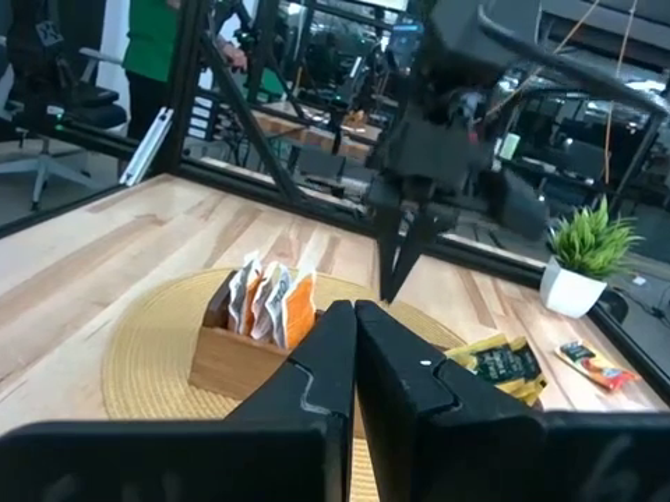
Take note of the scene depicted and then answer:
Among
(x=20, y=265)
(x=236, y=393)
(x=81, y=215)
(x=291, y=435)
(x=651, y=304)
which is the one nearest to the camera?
(x=291, y=435)

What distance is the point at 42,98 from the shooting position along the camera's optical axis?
0.758m

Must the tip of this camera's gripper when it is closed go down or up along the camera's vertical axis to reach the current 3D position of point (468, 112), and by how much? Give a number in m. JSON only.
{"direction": "up", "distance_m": 0.111}

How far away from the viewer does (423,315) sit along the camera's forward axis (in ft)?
1.791

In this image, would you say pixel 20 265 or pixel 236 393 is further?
pixel 20 265

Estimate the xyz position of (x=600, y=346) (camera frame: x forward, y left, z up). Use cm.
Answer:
(61.9, -35.7, -12.8)

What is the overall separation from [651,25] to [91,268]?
4.583 m

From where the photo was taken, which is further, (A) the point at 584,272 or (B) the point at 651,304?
(B) the point at 651,304

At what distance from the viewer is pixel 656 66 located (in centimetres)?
372.9

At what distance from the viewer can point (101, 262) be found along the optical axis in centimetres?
44.1

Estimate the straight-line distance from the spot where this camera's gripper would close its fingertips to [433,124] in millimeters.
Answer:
241

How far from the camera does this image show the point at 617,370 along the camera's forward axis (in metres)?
0.551

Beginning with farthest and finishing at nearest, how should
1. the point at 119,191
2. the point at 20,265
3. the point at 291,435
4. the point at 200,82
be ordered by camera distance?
1. the point at 200,82
2. the point at 119,191
3. the point at 20,265
4. the point at 291,435

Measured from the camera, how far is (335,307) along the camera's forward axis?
10.2 centimetres

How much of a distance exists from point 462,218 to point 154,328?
264 mm

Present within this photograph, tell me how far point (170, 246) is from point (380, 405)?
48.5 centimetres

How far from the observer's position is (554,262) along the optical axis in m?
0.690

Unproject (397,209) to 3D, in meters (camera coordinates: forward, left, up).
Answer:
(0.333, -0.045, 0.030)

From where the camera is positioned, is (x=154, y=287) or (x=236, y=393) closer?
(x=236, y=393)

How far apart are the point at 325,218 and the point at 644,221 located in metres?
4.480

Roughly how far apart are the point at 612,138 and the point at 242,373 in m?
4.449

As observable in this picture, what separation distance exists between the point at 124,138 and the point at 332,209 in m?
0.385

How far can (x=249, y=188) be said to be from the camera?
0.757 meters

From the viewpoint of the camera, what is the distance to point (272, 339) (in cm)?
30.4

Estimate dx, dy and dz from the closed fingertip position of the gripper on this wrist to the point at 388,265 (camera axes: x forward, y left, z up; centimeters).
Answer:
(23.3, -3.3, 0.8)

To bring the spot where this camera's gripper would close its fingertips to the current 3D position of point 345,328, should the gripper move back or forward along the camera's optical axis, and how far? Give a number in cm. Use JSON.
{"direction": "back", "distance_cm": 2.1}

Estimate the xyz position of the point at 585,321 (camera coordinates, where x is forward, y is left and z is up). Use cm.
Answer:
(69.4, -37.7, -10.6)
